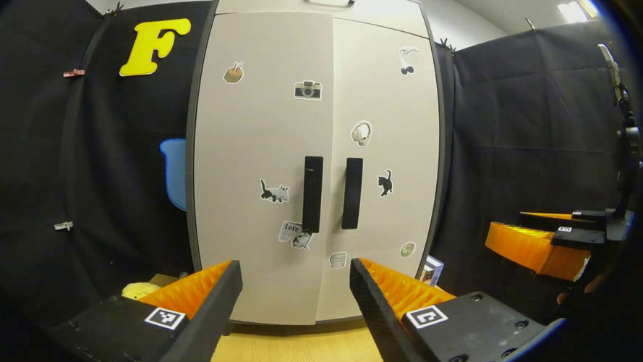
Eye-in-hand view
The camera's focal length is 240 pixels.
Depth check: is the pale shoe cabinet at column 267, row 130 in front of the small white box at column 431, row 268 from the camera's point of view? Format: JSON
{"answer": true}
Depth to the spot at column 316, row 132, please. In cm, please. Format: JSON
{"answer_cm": 35.3}
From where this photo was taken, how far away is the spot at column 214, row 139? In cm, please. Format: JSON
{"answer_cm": 34.3}
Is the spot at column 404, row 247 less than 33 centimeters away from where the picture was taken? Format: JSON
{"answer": false}
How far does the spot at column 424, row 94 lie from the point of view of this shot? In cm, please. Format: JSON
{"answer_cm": 40.5}
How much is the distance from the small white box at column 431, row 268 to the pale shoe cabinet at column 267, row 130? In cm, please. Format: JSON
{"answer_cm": 58.8}
